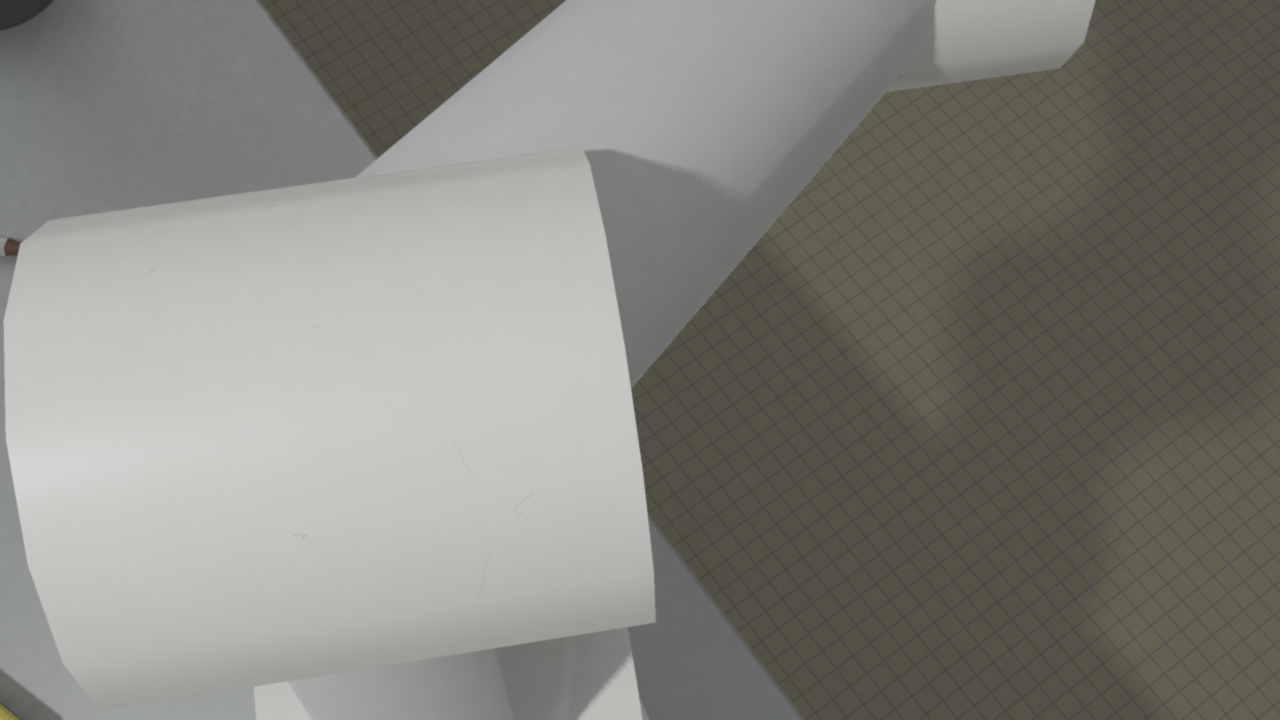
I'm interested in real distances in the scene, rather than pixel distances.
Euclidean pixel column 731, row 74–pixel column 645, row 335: 2.8 in
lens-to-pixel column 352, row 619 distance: 12.3 in
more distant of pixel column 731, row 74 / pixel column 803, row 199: Pixel column 803, row 199
